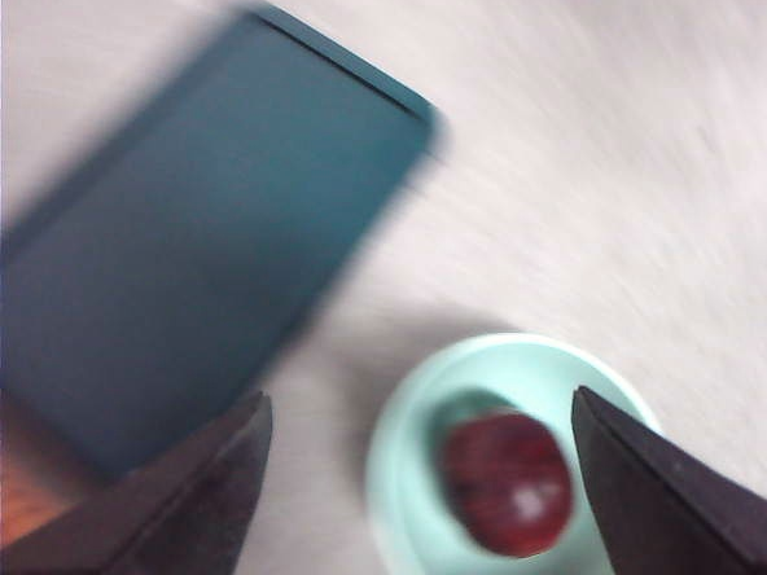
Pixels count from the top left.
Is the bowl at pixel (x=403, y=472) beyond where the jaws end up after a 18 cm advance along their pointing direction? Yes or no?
No.
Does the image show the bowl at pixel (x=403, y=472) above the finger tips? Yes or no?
No.
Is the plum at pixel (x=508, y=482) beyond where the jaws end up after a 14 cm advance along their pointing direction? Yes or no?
No.
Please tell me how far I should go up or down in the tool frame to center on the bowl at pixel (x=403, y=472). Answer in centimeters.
It's 12.2 cm down.
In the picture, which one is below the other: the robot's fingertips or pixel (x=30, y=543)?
In the picture, pixel (x=30, y=543) is below the robot's fingertips.
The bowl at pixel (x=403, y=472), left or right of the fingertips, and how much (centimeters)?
Around 1.1 cm to the left.
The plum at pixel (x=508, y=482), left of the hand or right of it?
Right, that's it.
